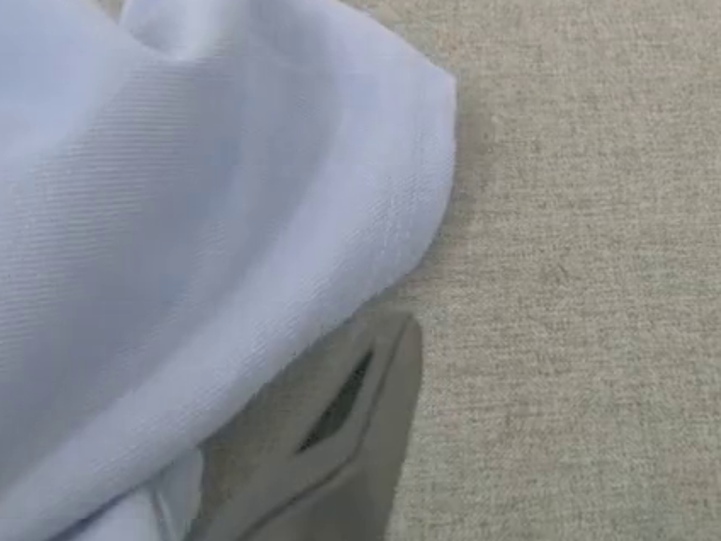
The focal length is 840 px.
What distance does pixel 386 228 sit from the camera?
190 millimetres

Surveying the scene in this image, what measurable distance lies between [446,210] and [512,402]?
0.05 metres

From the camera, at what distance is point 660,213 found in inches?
7.91

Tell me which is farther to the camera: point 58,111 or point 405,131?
point 405,131

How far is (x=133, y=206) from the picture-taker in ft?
0.55

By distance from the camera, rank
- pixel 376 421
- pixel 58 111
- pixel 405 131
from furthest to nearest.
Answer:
pixel 405 131 > pixel 58 111 > pixel 376 421

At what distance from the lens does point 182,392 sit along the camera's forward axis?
0.17 metres

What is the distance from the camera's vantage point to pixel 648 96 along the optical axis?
0.22m

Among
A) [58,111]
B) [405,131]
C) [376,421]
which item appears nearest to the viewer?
[376,421]

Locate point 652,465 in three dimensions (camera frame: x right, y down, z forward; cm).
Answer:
(6.1, 4.2, 17.1)

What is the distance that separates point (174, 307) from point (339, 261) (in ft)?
0.11

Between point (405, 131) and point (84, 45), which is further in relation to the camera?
point (405, 131)

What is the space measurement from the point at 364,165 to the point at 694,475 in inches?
3.87

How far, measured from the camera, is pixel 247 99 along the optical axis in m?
0.18

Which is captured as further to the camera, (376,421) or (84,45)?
(84,45)

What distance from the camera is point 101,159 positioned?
164 mm

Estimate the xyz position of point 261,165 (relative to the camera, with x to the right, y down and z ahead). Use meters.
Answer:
(-0.020, -0.022, 0.184)

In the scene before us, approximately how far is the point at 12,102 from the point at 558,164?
0.392 ft

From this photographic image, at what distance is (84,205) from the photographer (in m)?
0.16

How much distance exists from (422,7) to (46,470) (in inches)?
6.33

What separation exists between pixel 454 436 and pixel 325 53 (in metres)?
0.09

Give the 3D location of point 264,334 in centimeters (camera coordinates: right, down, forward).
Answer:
(-1.8, 1.2, 17.6)

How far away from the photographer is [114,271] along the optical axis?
167mm
